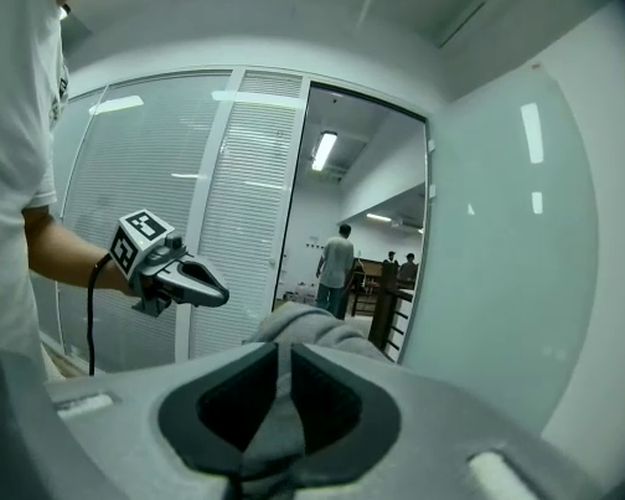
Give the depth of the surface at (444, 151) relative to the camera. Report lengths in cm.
111.9
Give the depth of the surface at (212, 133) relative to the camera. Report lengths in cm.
94.3
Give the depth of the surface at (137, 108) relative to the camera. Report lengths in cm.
83.7
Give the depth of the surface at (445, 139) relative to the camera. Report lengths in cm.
110.2
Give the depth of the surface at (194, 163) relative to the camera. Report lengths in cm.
93.8
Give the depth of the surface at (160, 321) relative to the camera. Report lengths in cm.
89.9
